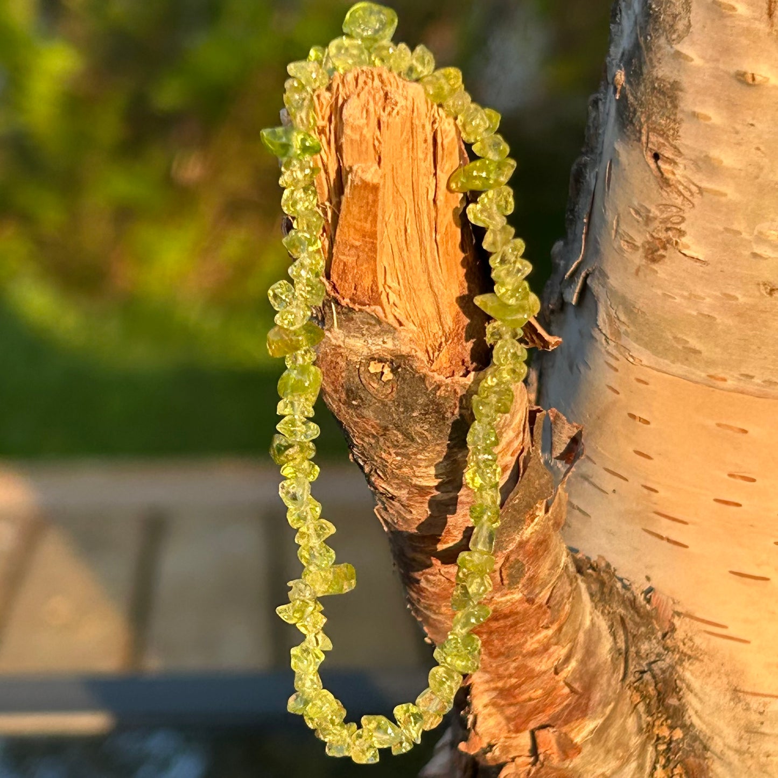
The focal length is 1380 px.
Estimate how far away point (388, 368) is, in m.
0.16
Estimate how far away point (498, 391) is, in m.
0.16
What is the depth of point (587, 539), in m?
0.20
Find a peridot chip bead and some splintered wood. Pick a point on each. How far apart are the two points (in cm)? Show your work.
Peridot chip bead: pixel (482, 175), depth ≈ 15.4 cm
Splintered wood: pixel (400, 215), depth ≈ 15.4 cm
Gap across the image ≈ 1.0 cm
Depth gap = 15.4 − 15.4 = 0.0 cm
Total distance = √(gap across the image² + depth gap²) = √(1.0² + 0.0²) = 1.0 cm
